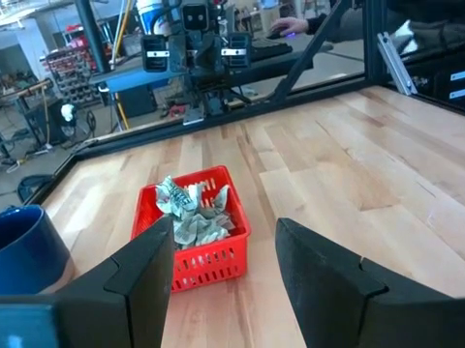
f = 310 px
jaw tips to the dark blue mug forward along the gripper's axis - 6.1 inches
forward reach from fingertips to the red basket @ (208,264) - 4.5 inches
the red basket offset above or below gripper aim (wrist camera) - down: 3.8 inches
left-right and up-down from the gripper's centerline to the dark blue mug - left: 7.5 inches, then down: 4.7 inches
